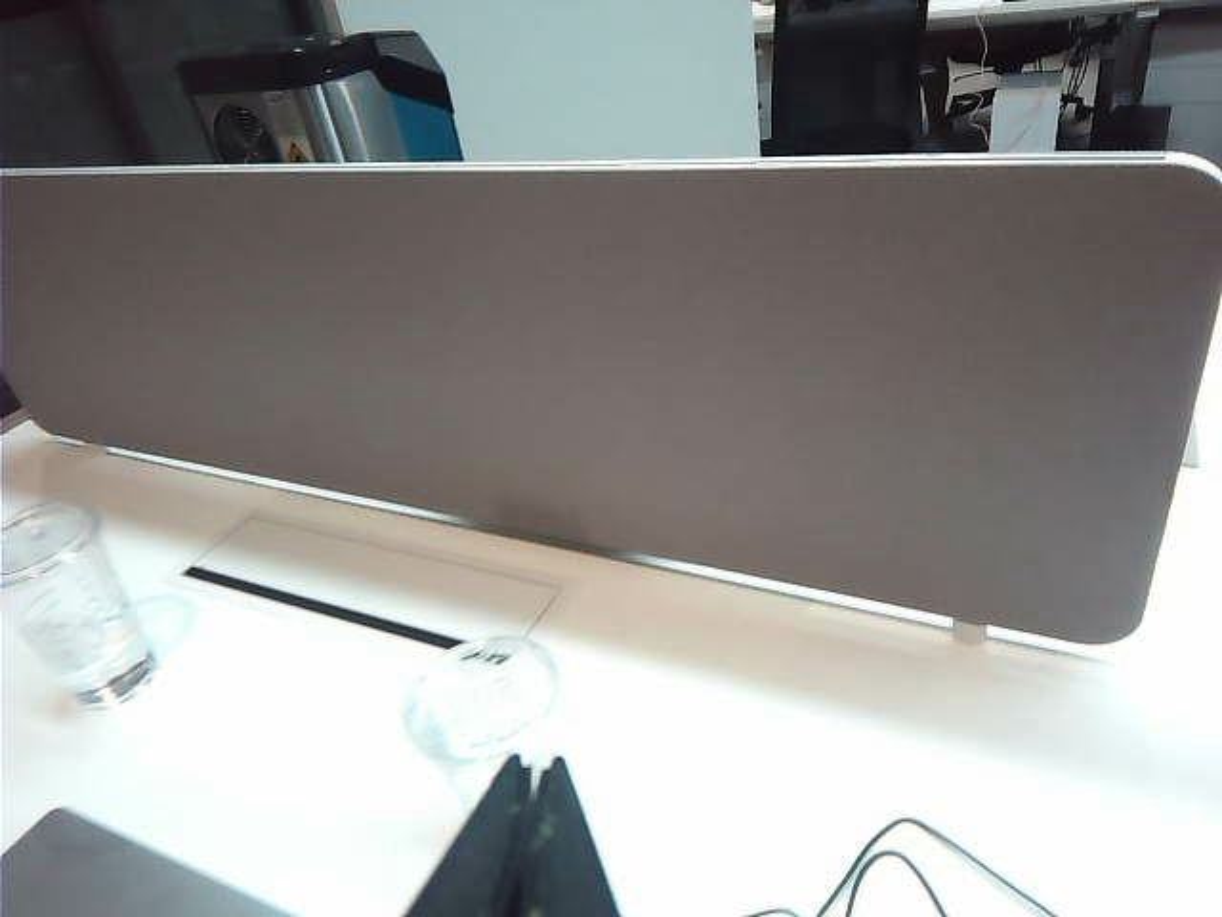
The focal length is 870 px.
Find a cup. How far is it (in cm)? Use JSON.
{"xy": [65, 602], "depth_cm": 64.5}
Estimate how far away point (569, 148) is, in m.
2.209
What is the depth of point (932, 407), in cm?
53.7
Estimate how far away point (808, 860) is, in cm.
51.1
